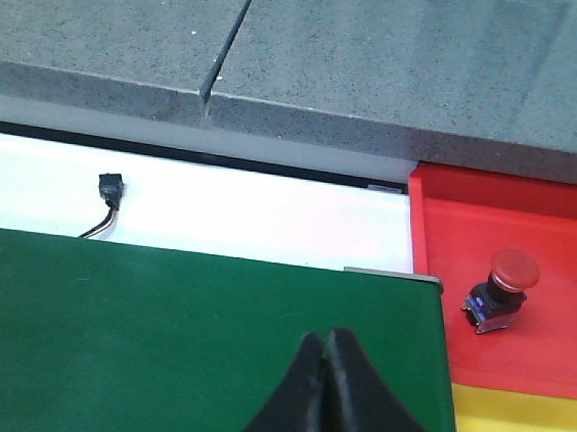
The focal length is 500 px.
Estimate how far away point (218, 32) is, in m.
0.557
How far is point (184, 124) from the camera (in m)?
0.507
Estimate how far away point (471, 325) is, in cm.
44.8
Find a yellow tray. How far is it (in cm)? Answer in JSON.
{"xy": [503, 426], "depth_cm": 38.9}
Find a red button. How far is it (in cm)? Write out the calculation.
Pixel: (515, 270)
Edge pixels: (492, 270), (538, 270)
Size in the image = 538 − 492 = 46 px
Physical size ≈ 3.5 cm
Depth = focal length × physical size ÷ size in the image = 500 × 3.5 ÷ 46 = 38.0 cm
